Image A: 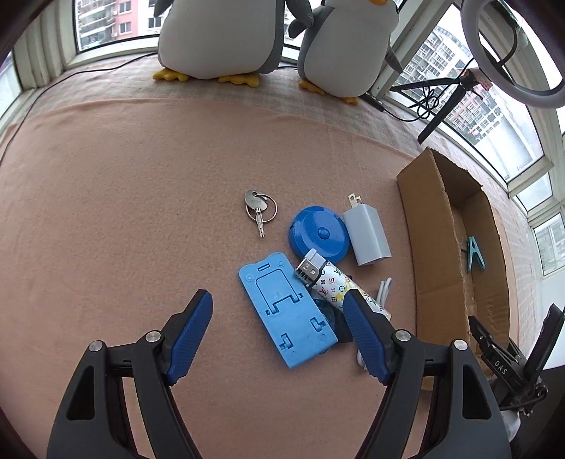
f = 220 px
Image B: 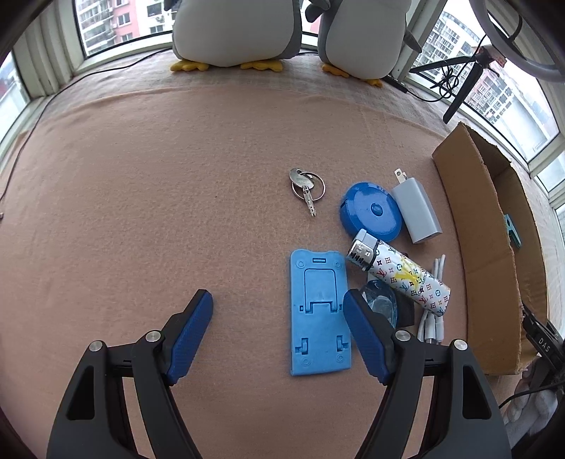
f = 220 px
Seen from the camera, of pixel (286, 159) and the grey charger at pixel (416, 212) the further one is pixel (286, 159).
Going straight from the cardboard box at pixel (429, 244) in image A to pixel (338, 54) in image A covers 260 millimetres.
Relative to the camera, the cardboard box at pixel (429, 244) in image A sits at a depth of 171 millimetres.
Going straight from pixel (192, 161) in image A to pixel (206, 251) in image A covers 83 millimetres.
